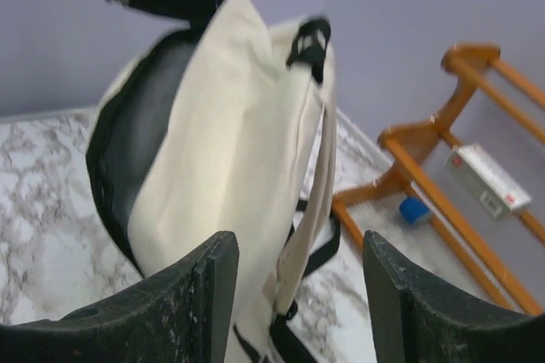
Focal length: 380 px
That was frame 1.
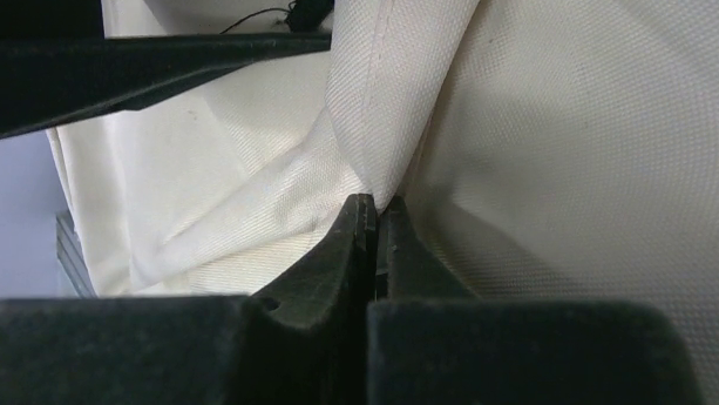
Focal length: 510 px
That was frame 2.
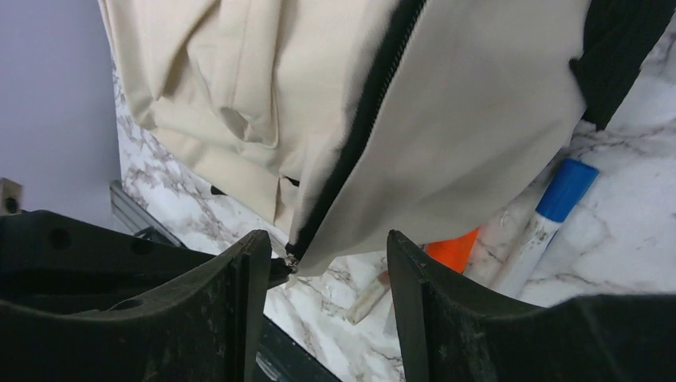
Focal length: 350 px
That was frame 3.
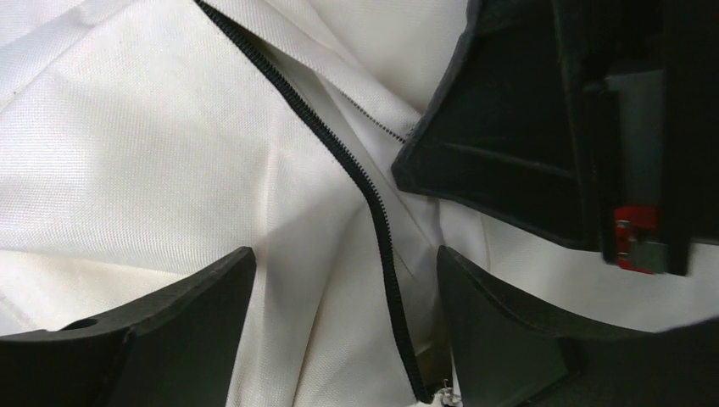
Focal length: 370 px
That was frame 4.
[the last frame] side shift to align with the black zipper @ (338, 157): left by 0.3cm
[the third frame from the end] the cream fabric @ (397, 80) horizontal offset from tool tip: right by 0.5cm
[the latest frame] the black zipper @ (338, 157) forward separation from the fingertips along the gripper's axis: 3.2cm
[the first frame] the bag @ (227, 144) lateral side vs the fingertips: left
